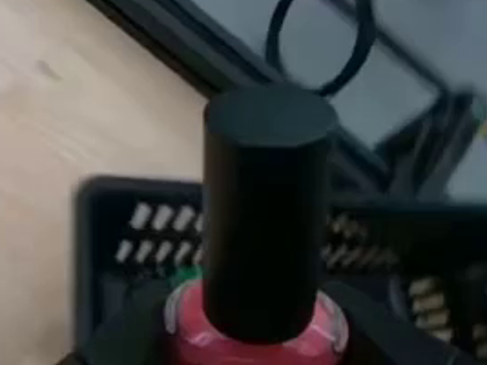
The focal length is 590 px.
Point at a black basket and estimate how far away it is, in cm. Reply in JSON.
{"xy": [425, 254], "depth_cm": 22.7}
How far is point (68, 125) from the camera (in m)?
0.228
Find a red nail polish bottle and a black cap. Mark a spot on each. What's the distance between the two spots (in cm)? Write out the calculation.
Red nail polish bottle: at (256, 325), depth ≈ 8.0 cm
Black cap: at (272, 125), depth ≈ 7.0 cm
Offset in the image plane ≈ 2.6 cm
Depth offset = 8.0 - 7.0 = 1.0 cm
Distance = √(offset in the image plane² + depth offset²) = √(2.6² + 1.0²) = 2.8 cm
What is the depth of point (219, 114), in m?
0.072
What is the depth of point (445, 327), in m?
0.226
